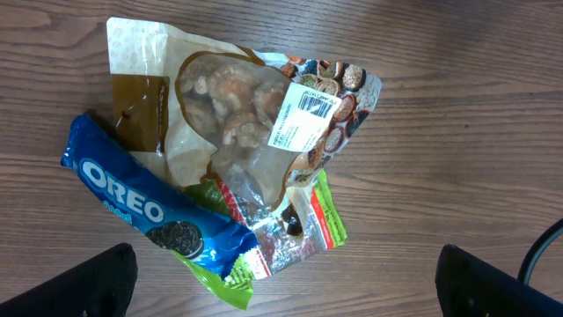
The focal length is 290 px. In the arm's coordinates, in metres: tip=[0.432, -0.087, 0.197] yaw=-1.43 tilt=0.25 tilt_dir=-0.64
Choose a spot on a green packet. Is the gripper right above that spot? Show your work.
Green packet: at (325, 236)
Going straight down, the gripper lands at: (253, 161)
Error right in the picture: about 0.078 m
Error up in the picture: about -0.103 m
Picture right, in the arm's axes = (cos(yaw), sin(yaw)) = (cos(-1.43), sin(-1.43)) = (0.140, -0.990)
Picture up, in the arm's axes = (-sin(yaw), cos(yaw)) = (0.990, 0.140)
Move = error right * picture right + error up * picture up = 0.078 * (0.140, -0.990) + (-0.103) * (0.990, 0.140) = (-0.091, -0.092) m
Target = tip + move = (0.432, -0.087) + (-0.091, -0.092) = (0.341, -0.179) m
Distance to move = sqrt((-0.091)^2 + (-0.092)^2) = 0.129 m
Lined up (within 0.02 m)? 0.129 >= 0.02, so no
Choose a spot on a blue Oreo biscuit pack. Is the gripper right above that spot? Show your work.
Blue Oreo biscuit pack: at (190, 230)
Going straight down, the gripper lands at: (253, 161)
Error right in the picture: about -0.051 m
Error up in the picture: about -0.059 m
Picture right, in the arm's axes = (cos(yaw), sin(yaw)) = (cos(-1.43), sin(-1.43)) = (0.140, -0.990)
Picture up, in the arm's axes = (-sin(yaw), cos(yaw)) = (0.990, 0.140)
Move = error right * picture right + error up * picture up = -0.051 * (0.140, -0.990) + (-0.059) * (0.990, 0.140) = (-0.066, 0.042) m
Target = tip + move = (0.432, -0.087) + (-0.066, 0.042) = (0.366, -0.045) m
Distance to move = sqrt((-0.066)^2 + 0.042^2) = 0.078 m
Lined up (within 0.02 m)? 0.078 >= 0.02, so no
